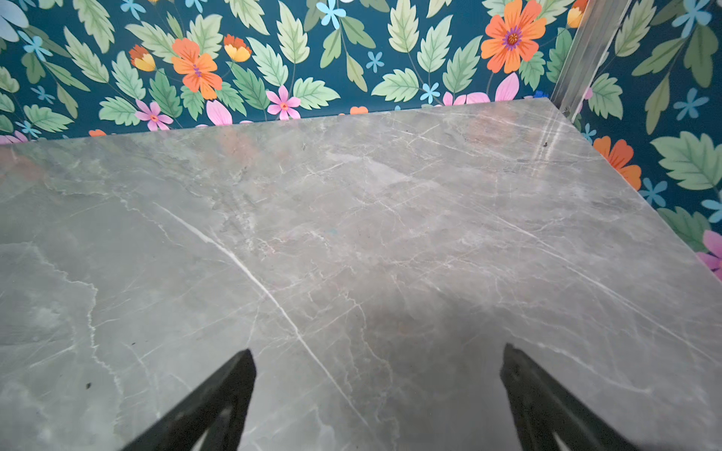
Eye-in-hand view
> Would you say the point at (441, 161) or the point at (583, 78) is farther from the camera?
The point at (583, 78).
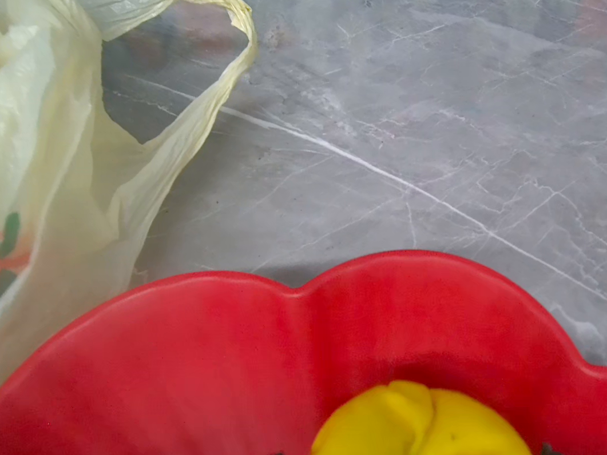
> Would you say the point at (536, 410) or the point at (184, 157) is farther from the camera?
The point at (184, 157).
